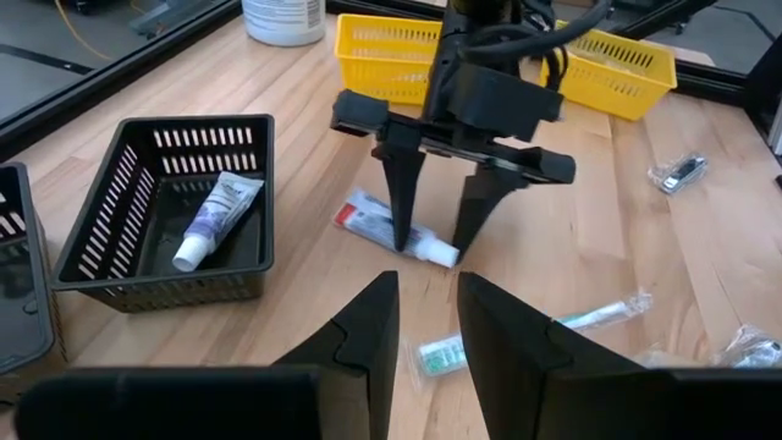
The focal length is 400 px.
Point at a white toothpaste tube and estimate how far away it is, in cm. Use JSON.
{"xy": [235, 191], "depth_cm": 31.1}
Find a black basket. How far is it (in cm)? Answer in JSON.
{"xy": [169, 153], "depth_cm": 31.9}
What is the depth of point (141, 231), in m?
0.29
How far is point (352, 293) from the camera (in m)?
0.28
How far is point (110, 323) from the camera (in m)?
0.24
